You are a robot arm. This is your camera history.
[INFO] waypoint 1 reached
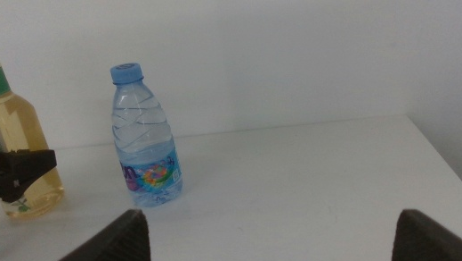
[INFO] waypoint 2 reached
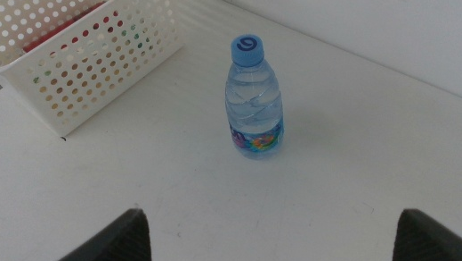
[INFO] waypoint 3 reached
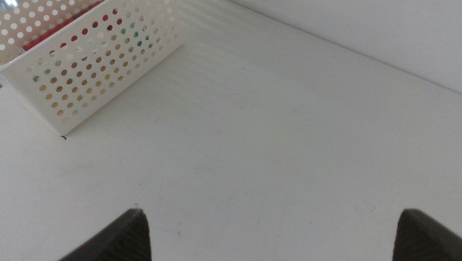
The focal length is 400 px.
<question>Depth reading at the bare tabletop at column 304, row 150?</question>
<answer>50.1 centimeters.</answer>
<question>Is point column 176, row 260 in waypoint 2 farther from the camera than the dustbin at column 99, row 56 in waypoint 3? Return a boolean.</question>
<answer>False</answer>
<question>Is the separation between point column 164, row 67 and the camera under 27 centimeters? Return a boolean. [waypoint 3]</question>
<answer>False</answer>
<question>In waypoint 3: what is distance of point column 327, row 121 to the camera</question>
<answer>52.3 centimeters.</answer>
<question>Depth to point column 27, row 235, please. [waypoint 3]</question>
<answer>47.7 centimeters.</answer>
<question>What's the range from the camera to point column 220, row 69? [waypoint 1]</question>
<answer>61.6 centimeters.</answer>
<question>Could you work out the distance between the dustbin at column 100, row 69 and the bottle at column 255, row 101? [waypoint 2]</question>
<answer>23.4 centimeters.</answer>
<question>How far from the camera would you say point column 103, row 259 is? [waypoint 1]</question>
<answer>8.9 centimeters.</answer>
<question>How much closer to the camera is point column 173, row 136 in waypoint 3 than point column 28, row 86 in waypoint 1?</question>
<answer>11.5 centimeters.</answer>
